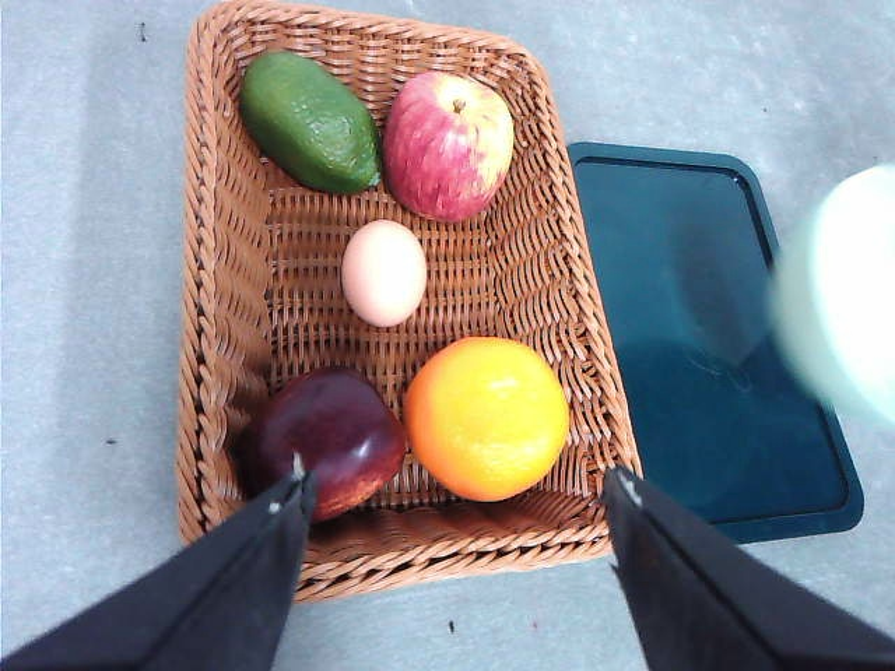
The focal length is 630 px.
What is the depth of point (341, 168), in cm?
33.5
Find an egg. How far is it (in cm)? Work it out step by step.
Position in the image: (383, 262)
Edge pixels: (383, 220), (383, 326)
Span in pixels = 326 - 220 = 106 px
Actual span ~ 5.6 cm
Depth = focal length * actual span / span in pixels = 630 * 5.6 / 106 = 33.3 cm
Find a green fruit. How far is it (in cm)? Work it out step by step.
Position in the image: (305, 119)
Edge pixels: (279, 164), (345, 86)
Span in pixels = sqrt((345 - 279)**2 + (164 - 86)**2) = 102 px
Actual span ~ 5.4 cm
Depth = focal length * actual span / span in pixels = 630 * 5.4 / 102 = 33.4 cm
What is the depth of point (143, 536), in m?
0.29
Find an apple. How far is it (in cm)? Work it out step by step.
Position in the image: (449, 126)
Edge pixels: (431, 216), (463, 78)
Span in pixels = sqrt((463 - 431)**2 + (216 - 78)**2) = 142 px
Actual span ~ 7.5 cm
Depth = focal length * actual span / span in pixels = 630 * 7.5 / 142 = 33.3 cm
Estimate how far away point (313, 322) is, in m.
0.34
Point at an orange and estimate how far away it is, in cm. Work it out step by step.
Position in the image: (485, 408)
Edge pixels: (430, 359), (545, 474)
Span in pixels = sqrt((545 - 430)**2 + (474 - 359)**2) = 163 px
Actual span ~ 7.3 cm
Depth = focal length * actual span / span in pixels = 630 * 7.3 / 163 = 28.2 cm
